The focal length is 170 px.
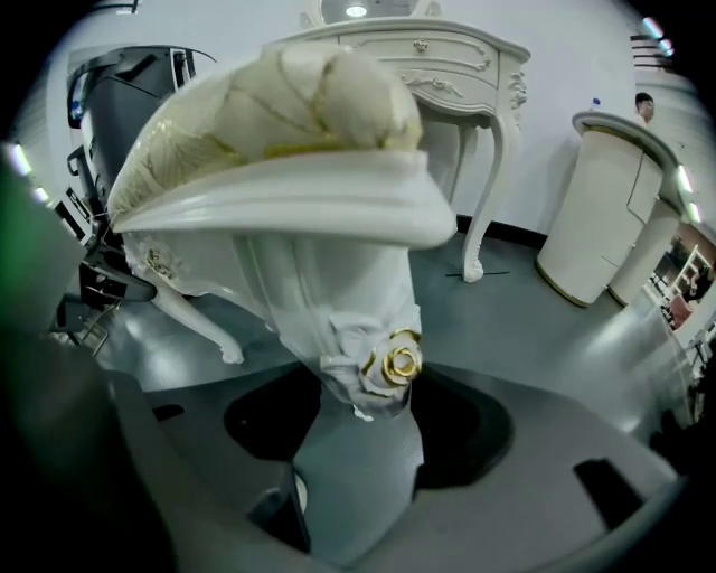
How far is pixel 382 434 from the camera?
26.2 cm

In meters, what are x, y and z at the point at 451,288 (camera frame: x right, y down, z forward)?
(0.309, 0.018, 0.536)

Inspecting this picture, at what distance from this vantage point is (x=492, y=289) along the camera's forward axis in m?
0.53

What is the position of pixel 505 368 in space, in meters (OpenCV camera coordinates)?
(0.384, 0.228, 0.339)

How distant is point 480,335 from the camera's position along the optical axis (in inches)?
16.29

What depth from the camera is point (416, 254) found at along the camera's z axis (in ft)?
2.22

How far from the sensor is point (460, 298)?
0.51 m

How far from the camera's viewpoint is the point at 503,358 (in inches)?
14.08

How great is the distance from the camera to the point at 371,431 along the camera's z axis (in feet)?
0.88

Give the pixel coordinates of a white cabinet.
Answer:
[600,206]

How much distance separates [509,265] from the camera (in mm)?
626
